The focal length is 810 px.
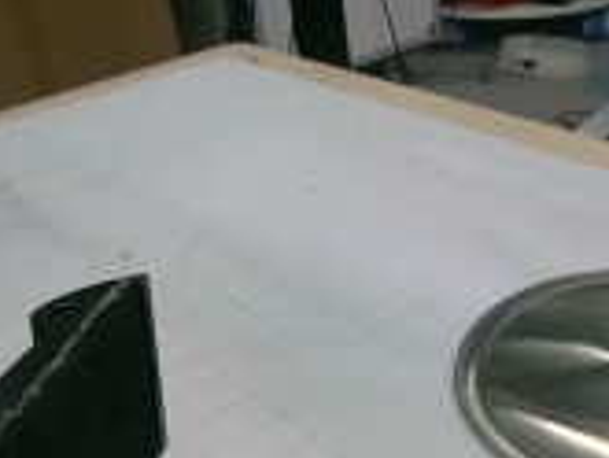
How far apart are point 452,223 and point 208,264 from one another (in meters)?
0.134

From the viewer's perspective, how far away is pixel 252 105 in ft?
2.170

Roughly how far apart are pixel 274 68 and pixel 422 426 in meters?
0.557

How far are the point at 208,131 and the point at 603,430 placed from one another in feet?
1.373

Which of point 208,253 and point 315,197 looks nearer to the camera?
point 208,253

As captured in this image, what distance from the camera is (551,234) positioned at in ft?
1.345

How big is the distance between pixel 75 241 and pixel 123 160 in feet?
0.391

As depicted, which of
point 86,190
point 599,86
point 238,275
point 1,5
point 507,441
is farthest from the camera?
point 599,86

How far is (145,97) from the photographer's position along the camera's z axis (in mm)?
713

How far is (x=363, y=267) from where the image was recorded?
40.8cm

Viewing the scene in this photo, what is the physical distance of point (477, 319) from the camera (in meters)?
0.352

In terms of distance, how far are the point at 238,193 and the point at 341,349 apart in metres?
0.187

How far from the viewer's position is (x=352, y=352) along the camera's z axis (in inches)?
13.60

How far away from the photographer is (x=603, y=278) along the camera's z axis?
0.356 m

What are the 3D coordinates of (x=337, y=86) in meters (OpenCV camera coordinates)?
(0.030, -0.121, 0.698)

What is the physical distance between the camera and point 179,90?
0.716m

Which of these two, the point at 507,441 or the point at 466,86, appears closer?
the point at 507,441

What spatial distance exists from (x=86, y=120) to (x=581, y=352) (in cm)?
48.6

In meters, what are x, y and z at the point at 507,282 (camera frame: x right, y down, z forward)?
(0.098, 0.026, 0.376)

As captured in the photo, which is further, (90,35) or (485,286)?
(90,35)

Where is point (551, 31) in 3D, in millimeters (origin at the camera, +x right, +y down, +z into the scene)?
(931, -739, 2981)

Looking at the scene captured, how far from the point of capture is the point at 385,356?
1.115 ft

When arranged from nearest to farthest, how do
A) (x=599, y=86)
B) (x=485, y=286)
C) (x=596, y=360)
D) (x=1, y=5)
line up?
1. (x=596, y=360)
2. (x=485, y=286)
3. (x=1, y=5)
4. (x=599, y=86)
